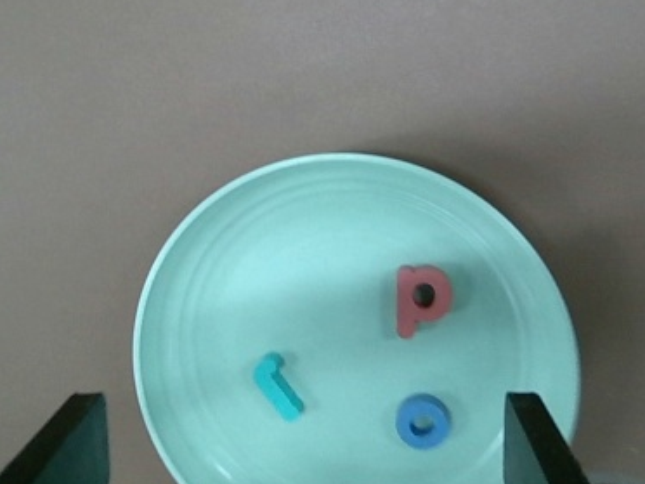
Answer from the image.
the green plate at x=207, y=302 side relative to gripper (left/right): left
fingertips to the green plate at x=207, y=302 along approach axis (centimetres): 15.0
